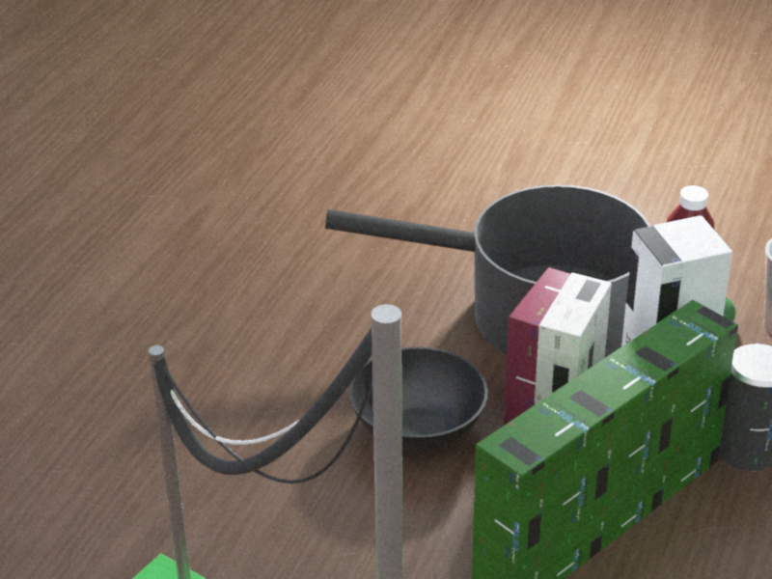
How far is the spot at (52, 72) from where the picture was taken?
Answer:
Roughly 2.34 metres.
Where along the depth axis is the pot at (529, 248), counting from the camera?
Answer:
Roughly 1.93 metres.
Between the bowl at (429, 398) and the box at (602, 450), which is at greater depth?
Answer:
The bowl.
